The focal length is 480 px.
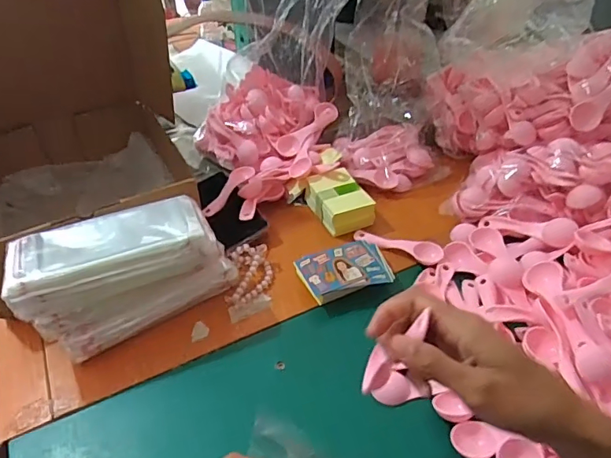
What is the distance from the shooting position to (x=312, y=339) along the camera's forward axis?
51.8cm

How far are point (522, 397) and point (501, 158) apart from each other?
472mm

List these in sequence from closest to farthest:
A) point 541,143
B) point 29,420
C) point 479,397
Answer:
point 479,397 → point 29,420 → point 541,143

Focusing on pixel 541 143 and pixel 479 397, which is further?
pixel 541 143

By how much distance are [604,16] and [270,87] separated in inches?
49.33

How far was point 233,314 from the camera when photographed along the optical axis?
1.745ft

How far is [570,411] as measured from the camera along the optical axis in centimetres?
26.4

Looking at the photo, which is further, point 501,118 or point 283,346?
point 501,118

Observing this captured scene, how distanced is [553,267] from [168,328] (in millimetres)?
420

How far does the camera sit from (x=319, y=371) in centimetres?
49.2

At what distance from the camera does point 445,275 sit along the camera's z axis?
56.9 centimetres

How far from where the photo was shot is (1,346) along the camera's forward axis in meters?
0.515

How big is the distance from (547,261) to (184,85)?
1.858 feet

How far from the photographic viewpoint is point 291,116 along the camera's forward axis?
733 mm

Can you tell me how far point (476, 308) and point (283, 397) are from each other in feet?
0.734

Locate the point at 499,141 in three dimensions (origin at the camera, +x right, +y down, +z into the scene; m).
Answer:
(0.266, -0.120, 0.668)

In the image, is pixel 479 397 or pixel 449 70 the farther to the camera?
pixel 449 70

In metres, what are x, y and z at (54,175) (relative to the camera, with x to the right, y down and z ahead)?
(-0.388, -0.082, 0.726)

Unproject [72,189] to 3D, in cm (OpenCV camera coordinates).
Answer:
(-36.4, -6.2, 73.2)

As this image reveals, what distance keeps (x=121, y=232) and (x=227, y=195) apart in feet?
0.649

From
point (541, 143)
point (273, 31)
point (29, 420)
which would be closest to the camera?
point (29, 420)

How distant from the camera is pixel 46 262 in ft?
1.472

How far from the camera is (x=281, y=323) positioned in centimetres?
53.3
